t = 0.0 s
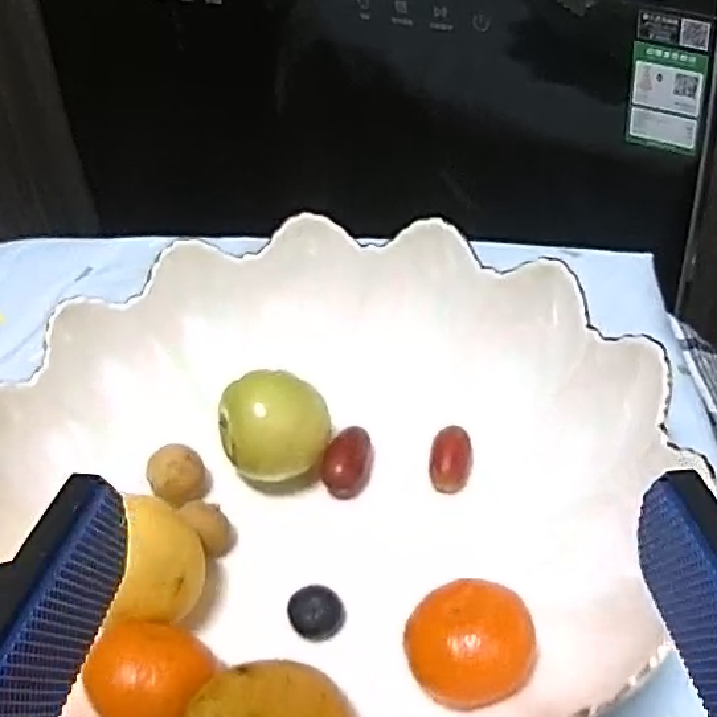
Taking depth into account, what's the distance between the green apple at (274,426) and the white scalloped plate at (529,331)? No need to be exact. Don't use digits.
eleven centimetres

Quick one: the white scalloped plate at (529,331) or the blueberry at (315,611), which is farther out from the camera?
the white scalloped plate

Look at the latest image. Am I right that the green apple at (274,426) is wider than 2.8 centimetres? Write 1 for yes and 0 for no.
1

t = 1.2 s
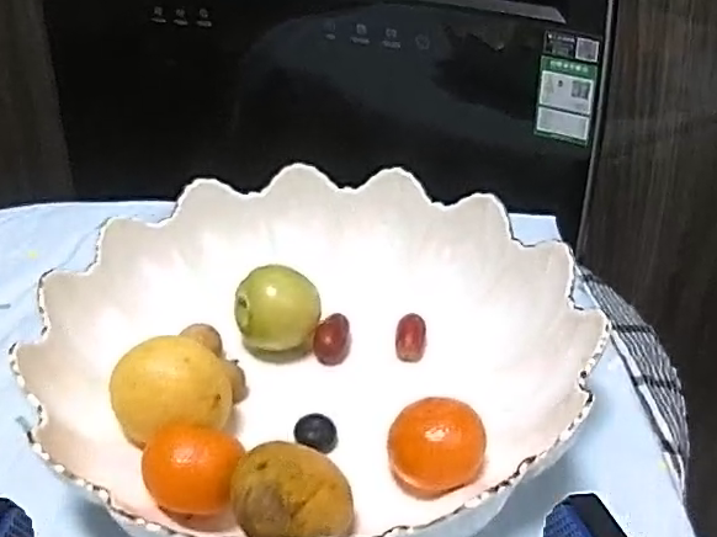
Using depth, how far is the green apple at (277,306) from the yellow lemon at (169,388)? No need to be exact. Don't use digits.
nine centimetres

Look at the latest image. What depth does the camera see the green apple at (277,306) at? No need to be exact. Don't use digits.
forty centimetres

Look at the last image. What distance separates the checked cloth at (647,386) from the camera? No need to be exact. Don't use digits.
thirty-nine centimetres

